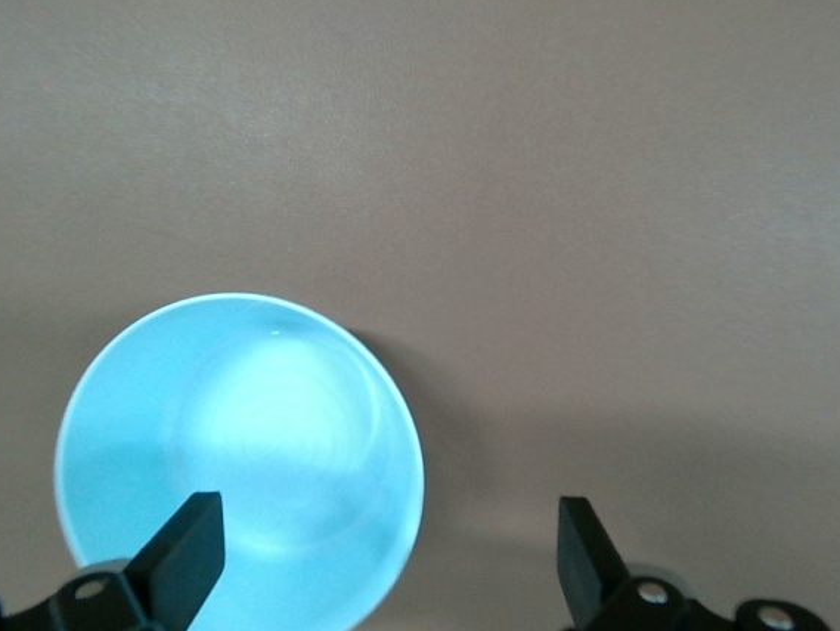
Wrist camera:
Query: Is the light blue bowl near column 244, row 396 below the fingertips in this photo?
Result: no
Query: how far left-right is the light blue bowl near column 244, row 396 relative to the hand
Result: left by 6.2 cm
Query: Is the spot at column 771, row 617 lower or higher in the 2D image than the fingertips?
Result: lower
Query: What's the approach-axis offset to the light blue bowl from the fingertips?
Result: 6.0 cm
